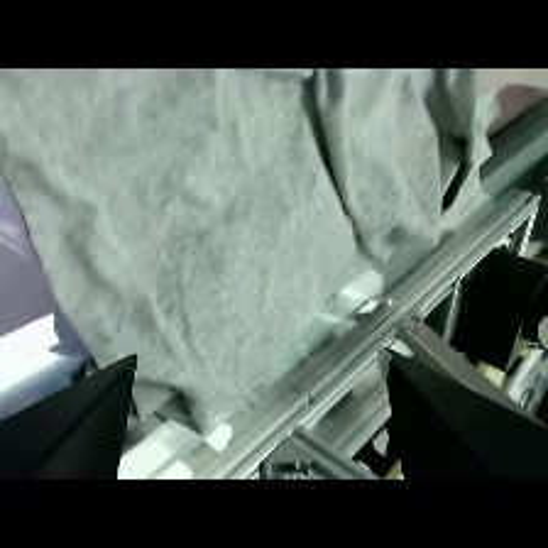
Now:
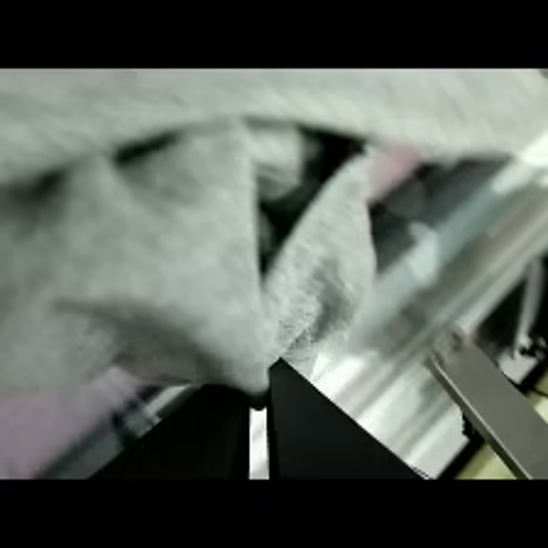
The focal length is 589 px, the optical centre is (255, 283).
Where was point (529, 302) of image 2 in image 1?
[449, 318]
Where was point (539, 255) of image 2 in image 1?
[457, 281]
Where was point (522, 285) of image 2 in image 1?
[446, 302]
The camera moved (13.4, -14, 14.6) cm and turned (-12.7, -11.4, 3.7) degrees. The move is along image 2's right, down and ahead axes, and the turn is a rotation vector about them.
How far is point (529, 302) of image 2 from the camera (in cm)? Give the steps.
Match in image 1: (449, 318)
Lens distortion: small
Corrected for the turn = (449, 318) rotated by (12.7, 11.4, -3.7) degrees = (592, 165)
Shift in y = 165 - 302 = -137 px
Pixels from centre = 165 - 283 = -118 px
Depth = (focal length · move down - pixels from centre · move ahead) / shift = (589 · (-14) - (-118) · 14.6) / (-137) = (-8246 - (-1722.8)) / (-137) = -6523.2 / (-137) = 47.6 cm
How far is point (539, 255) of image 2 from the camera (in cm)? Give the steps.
Match in image 1: (457, 281)
Lens distortion: small
Corrected for the turn = (457, 281) rotated by (12.7, 11.4, -3.7) degrees = (604, 122)
Shift in y = 122 - 255 = -133 px
Pixels from centre = 122 - 283 = -161 px
Depth = (focal length · move down - pixels from centre · move ahead) / shift = (589 · (-14) - (-161) · 14.6) / (-133) = (-8246 - (-2350.6)) / (-133) = -5895.4 / (-133) = 44.3 cm
